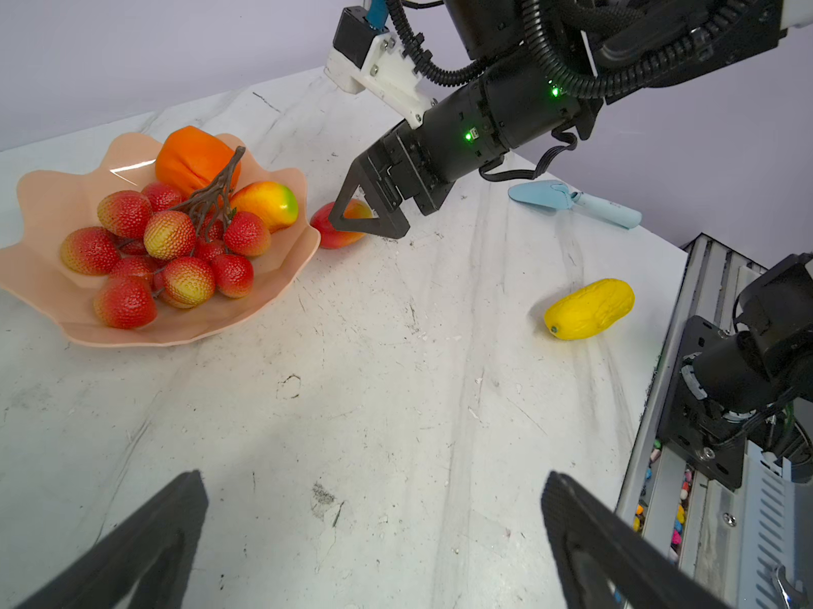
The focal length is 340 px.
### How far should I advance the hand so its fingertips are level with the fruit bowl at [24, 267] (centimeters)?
Something like 18.6 centimeters.

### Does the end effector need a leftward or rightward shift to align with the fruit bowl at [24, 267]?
Going by the photo, left.

